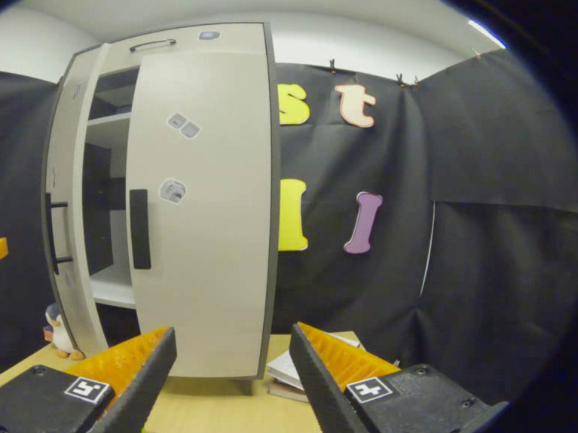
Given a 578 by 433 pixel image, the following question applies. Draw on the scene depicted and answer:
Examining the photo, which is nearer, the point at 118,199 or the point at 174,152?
the point at 174,152

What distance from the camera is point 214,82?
37.9 centimetres

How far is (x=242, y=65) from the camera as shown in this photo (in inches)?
15.26

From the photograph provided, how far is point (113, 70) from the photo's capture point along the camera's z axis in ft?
1.12

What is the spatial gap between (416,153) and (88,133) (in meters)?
1.23

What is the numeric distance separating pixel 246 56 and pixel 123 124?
12.38 inches

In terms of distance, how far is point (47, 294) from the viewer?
2.111 feet

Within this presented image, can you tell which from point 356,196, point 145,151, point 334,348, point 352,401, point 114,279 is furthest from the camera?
point 356,196

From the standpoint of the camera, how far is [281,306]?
3.192 ft

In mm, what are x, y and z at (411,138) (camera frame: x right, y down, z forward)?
(609, -422, 990)

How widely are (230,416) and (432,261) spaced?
1.05 meters

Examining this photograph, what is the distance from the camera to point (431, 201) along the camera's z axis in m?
1.00

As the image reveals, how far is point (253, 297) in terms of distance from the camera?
1.361ft

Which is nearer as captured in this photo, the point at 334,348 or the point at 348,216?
the point at 334,348

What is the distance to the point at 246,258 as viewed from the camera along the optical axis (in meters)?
0.41

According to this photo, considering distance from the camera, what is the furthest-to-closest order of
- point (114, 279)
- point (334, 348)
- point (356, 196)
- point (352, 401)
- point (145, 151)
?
point (356, 196)
point (114, 279)
point (145, 151)
point (334, 348)
point (352, 401)

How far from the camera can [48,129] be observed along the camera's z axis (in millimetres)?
303

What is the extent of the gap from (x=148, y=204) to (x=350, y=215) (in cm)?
78.2

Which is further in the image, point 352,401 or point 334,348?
point 334,348

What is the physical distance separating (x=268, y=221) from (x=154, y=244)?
209mm

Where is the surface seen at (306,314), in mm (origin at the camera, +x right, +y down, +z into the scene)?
(97, 485, 994)

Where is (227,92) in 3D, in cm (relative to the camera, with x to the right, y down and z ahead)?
(-9.6, -26.5, 38.4)

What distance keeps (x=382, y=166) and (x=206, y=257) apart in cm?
86.7
